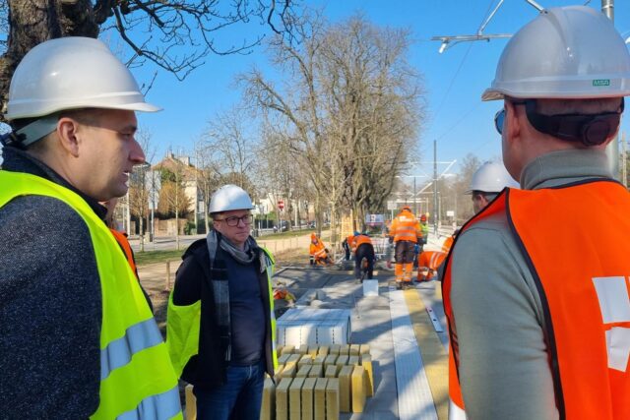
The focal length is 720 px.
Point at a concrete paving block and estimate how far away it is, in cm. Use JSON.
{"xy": [346, 389], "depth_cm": 389.6}
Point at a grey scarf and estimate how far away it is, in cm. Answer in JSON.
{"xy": [223, 278], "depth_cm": 280.6}
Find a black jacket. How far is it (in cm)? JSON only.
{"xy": [209, 328], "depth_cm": 273.9}
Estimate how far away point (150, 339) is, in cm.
159.0
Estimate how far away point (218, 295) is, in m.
2.79
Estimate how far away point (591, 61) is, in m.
1.54
